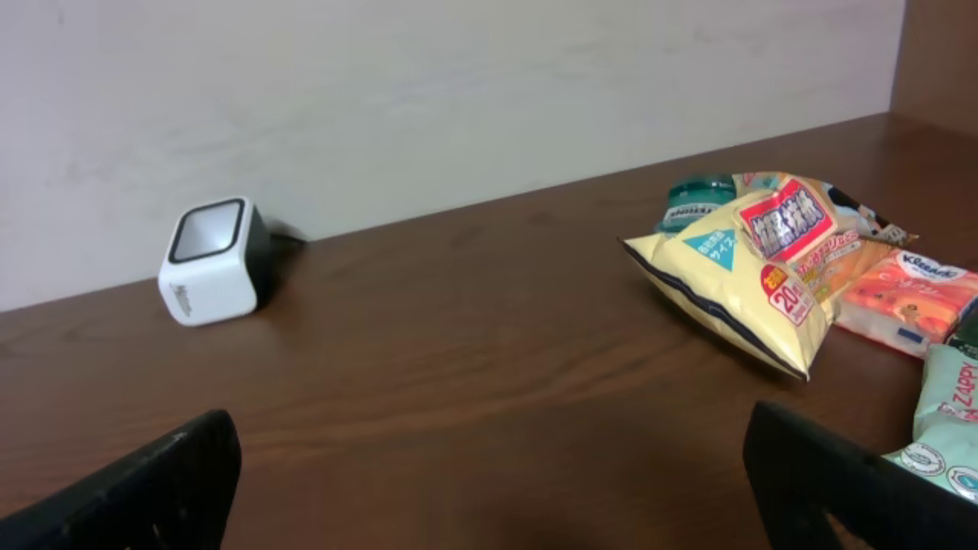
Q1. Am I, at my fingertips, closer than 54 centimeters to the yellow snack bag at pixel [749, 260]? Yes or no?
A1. Yes.

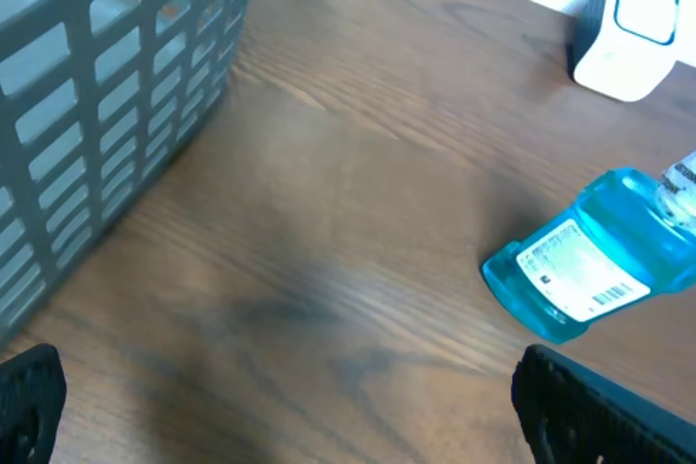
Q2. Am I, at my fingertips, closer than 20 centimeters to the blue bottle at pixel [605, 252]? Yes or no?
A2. No.

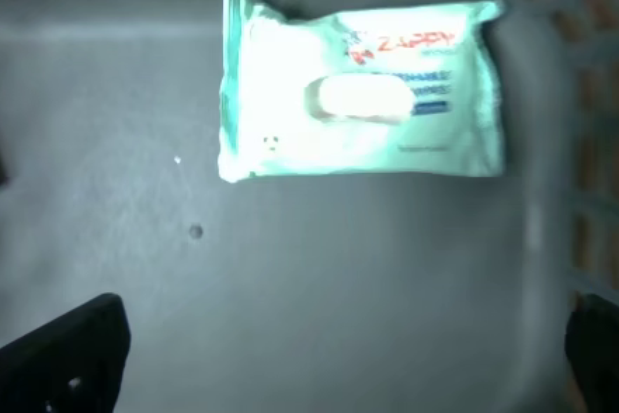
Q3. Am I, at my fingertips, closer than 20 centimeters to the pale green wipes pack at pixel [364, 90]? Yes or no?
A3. Yes.

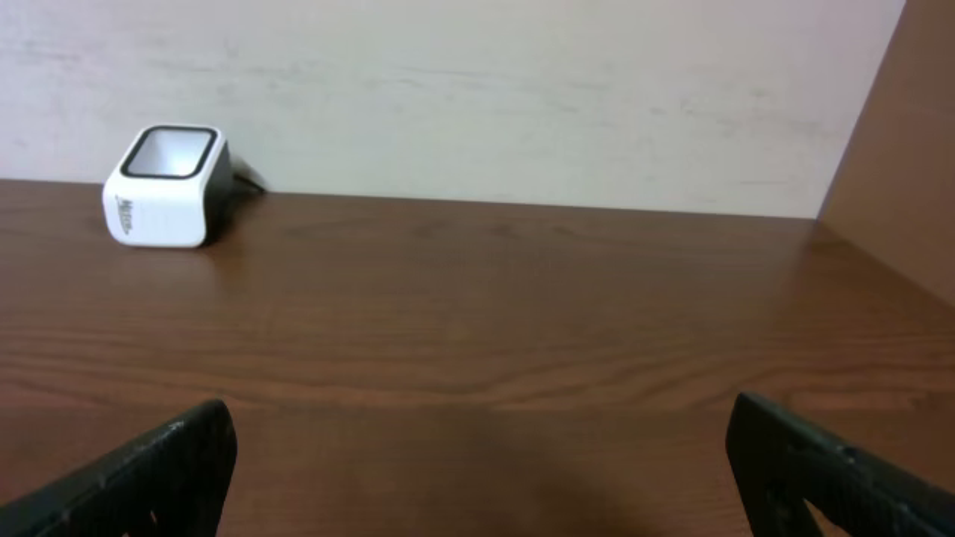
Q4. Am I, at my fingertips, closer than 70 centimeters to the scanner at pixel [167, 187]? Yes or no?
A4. Yes.

